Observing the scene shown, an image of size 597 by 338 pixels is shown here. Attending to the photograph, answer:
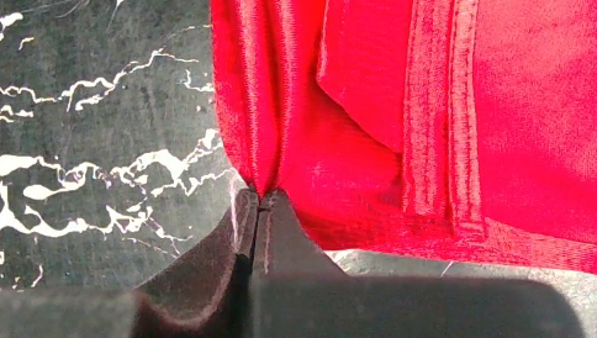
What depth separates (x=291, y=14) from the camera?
149 mm

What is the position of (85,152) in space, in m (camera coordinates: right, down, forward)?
(-0.095, -0.008, 0.237)

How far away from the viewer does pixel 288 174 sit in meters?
0.153

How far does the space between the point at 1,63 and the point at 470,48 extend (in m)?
0.206

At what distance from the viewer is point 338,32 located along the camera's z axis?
6.30 inches

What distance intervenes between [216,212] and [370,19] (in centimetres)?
10.5

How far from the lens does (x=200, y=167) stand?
22.3 centimetres

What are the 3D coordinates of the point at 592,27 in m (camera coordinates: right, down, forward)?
(0.092, -0.044, 0.166)

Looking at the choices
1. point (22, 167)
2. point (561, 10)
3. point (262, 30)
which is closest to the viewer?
point (262, 30)

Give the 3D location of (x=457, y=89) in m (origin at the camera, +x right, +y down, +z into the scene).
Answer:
(0.050, -0.025, 0.170)

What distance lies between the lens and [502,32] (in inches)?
6.69

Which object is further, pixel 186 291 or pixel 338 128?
pixel 338 128

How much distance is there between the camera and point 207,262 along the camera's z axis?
0.302ft

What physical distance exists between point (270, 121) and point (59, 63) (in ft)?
0.447

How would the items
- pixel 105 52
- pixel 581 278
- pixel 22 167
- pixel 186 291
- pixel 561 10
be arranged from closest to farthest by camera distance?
pixel 186 291
pixel 561 10
pixel 581 278
pixel 105 52
pixel 22 167

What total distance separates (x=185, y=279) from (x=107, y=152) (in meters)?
0.166

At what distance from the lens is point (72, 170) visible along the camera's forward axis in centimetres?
24.1

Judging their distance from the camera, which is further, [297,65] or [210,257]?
[297,65]

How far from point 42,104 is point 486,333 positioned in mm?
246

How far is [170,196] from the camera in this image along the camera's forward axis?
23.0 cm

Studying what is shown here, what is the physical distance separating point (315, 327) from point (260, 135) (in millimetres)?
113

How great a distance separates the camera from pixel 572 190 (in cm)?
17.3
